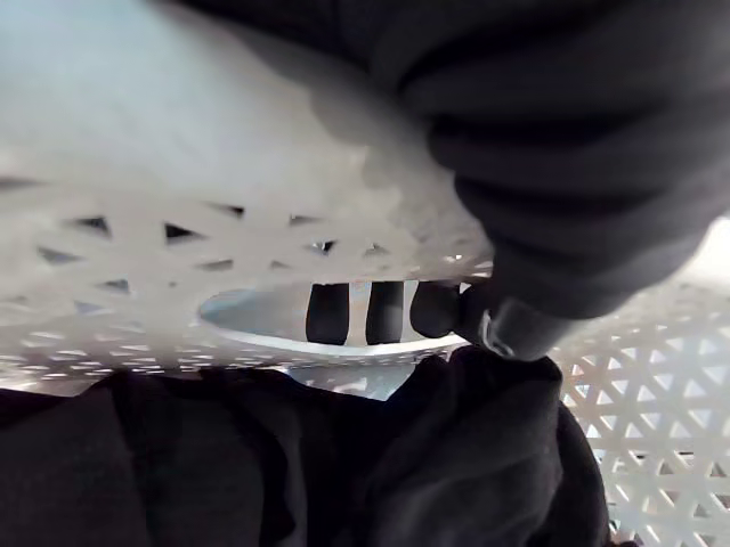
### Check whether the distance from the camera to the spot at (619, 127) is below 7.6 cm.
yes

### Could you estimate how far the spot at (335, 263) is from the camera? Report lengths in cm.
7.1 cm

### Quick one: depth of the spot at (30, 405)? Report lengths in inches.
3.7 in

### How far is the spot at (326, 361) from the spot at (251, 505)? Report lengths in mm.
58 mm

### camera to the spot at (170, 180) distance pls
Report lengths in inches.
1.8 in

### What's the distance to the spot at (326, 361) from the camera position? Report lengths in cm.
14.2 cm

